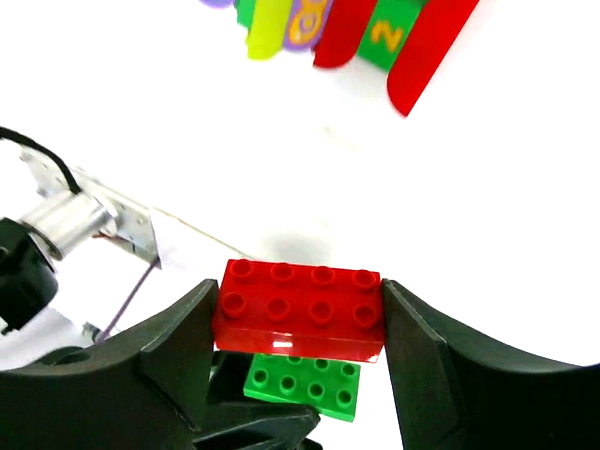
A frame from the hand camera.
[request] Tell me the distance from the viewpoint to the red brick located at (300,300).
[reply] 5.4 inches
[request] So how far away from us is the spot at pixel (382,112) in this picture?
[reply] 9.0 inches
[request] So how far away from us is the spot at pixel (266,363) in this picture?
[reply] 8.6 inches
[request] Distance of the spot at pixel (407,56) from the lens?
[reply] 6.8 inches
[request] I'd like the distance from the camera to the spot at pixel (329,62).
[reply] 7.5 inches
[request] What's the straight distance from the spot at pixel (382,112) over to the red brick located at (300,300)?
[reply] 5.6 inches
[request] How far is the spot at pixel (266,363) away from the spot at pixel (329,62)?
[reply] 6.8 inches
